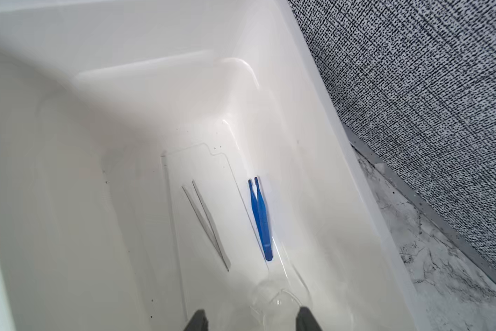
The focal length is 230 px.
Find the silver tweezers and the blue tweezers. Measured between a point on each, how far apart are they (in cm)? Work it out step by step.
Silver tweezers: at (210, 227), depth: about 31.0 cm
Blue tweezers: at (259, 209), depth: about 31.9 cm
Offset in the image plane: about 6.8 cm
Depth offset = 31.9 - 31.0 = 0.9 cm
Straight-line distance = sqrt(offset in the image plane^2 + depth offset^2) = sqrt(6.8^2 + 0.9^2) = 6.9 cm
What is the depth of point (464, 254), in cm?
41.3
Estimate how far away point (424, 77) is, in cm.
31.0
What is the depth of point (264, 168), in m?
0.30
